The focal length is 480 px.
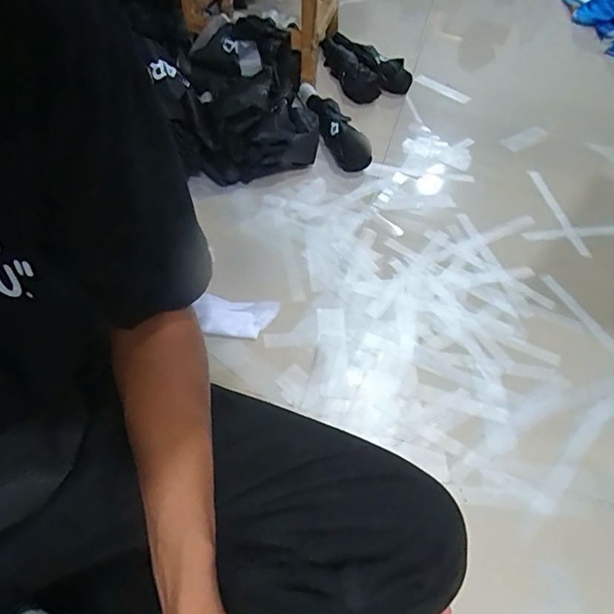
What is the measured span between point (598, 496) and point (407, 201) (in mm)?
556

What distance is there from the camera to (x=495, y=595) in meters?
0.493

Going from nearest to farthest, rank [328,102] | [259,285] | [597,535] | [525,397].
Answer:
[597,535]
[525,397]
[259,285]
[328,102]

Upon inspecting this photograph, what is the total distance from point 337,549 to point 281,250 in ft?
1.728

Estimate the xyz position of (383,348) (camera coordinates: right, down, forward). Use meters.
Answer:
(0.109, 0.060, 0.686)

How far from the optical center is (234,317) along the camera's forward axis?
27.33 inches

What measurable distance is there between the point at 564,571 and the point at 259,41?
1.051m

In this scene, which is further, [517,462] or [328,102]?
[328,102]

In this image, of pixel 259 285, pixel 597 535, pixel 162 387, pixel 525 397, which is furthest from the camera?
pixel 259 285

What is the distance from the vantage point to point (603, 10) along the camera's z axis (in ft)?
4.905

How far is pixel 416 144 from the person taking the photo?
1014 millimetres

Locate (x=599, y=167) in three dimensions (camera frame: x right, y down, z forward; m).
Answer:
(0.624, -0.298, 1.020)

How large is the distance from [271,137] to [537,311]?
0.529 m

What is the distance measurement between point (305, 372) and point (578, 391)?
0.374m

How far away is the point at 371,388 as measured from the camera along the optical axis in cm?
64.9

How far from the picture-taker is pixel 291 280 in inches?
29.55

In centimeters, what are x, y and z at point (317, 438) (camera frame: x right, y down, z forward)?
(0.9, 11.8, 42.9)

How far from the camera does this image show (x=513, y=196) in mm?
1015

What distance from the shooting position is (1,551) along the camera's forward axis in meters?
0.354

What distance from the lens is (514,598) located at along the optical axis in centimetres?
49.3

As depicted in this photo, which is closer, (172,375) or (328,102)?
(172,375)

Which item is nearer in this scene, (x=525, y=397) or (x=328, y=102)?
(x=525, y=397)

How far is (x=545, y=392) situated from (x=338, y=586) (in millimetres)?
449
